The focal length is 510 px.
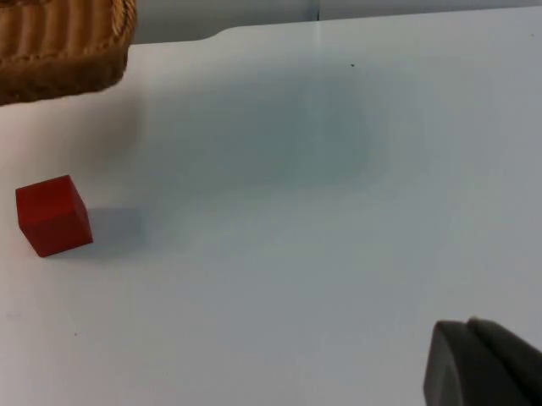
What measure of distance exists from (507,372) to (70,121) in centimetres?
61.2

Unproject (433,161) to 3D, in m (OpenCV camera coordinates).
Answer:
(0.172, -0.059, 0.548)

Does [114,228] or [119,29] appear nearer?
[119,29]

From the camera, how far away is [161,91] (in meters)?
0.652

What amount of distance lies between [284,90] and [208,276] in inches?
11.16

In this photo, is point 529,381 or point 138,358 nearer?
point 529,381

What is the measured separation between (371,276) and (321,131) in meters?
0.202

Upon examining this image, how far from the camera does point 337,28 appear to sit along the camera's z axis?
28.67 inches

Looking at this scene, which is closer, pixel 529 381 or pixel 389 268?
pixel 529 381

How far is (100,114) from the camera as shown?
2.059 feet

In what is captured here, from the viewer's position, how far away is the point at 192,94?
645 millimetres

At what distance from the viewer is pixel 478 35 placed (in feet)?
2.297

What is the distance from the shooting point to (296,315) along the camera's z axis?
1.433 ft

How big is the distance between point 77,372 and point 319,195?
0.898ft

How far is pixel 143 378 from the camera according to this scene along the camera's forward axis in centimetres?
40.8

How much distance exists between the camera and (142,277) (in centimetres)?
47.0

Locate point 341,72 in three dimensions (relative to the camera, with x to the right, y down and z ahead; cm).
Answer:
(9.1, -18.6, 66.1)

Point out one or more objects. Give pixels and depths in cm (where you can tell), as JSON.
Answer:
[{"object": "cube", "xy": [52, 214], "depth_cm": 45.8}, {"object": "basket", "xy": [60, 51]}]
